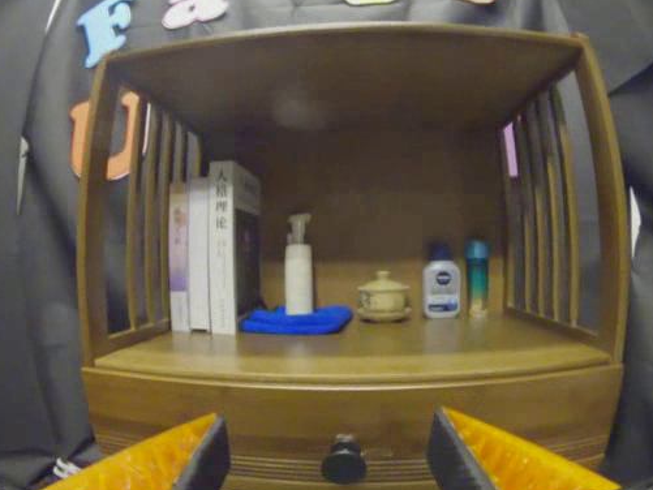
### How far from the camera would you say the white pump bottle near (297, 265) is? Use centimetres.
Somewhere near 67.3 cm.

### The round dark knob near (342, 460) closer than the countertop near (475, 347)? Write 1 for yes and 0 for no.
1

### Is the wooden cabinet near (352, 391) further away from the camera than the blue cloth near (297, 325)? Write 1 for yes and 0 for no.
0

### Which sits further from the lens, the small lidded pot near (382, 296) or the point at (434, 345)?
Farther: the small lidded pot near (382, 296)

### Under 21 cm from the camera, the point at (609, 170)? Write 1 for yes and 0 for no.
0

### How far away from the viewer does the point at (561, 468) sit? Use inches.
That's 3.4 in.

